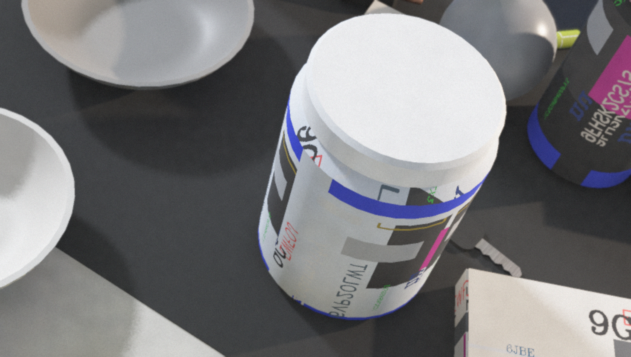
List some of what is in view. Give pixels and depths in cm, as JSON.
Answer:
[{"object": "jar", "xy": [377, 163], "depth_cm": 31.6}, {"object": "ball", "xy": [507, 39], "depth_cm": 45.9}]

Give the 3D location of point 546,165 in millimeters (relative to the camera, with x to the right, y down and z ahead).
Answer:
(127, -7, 482)

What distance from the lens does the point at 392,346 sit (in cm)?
40.7

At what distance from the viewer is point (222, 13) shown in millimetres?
495

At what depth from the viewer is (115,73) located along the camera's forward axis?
0.47 metres

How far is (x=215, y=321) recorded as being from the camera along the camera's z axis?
1.307ft

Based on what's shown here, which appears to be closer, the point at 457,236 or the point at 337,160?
the point at 337,160

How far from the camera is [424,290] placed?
16.87 inches

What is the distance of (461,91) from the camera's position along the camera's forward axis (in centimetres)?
34.0

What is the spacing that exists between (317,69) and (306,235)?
0.240 ft

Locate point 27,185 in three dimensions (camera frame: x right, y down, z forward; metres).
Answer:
(-0.135, 0.003, 0.411)

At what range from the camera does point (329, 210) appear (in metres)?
0.34

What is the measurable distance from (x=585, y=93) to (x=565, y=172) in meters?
0.06

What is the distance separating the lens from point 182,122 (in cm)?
46.1

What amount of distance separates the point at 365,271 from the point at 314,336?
0.173 ft

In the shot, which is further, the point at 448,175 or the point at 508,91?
the point at 508,91

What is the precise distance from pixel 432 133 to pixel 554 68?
0.796ft

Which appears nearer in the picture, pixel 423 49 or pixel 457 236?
pixel 423 49
